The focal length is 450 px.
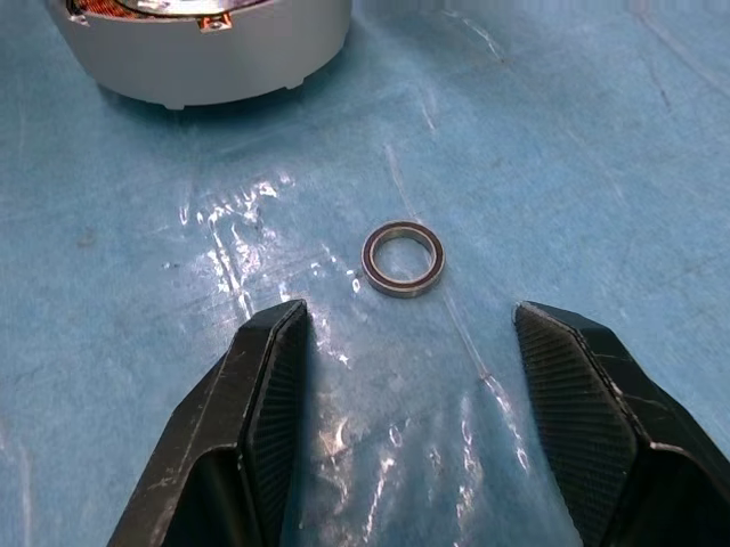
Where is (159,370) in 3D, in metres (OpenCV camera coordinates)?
(-0.045, 0.022, 0.101)

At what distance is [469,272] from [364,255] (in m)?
0.026

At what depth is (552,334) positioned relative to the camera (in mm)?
86

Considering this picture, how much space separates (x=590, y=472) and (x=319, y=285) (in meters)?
0.068

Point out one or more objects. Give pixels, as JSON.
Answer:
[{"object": "small metal ring", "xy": [404, 258]}]

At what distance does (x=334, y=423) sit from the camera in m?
0.095

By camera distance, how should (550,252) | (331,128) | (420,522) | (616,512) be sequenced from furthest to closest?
(331,128)
(550,252)
(420,522)
(616,512)

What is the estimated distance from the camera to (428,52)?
0.157 meters

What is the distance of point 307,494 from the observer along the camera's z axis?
0.088 meters

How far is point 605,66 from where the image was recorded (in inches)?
6.00

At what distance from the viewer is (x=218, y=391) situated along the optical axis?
0.232ft

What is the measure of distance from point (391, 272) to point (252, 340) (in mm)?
42

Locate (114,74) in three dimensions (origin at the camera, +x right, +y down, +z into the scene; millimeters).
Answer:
(-69, -56, 125)

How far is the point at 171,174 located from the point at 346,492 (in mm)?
98

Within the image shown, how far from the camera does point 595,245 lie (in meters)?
0.116

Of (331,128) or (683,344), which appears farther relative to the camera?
(331,128)

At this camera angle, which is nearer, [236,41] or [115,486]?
[115,486]

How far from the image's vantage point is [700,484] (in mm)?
57
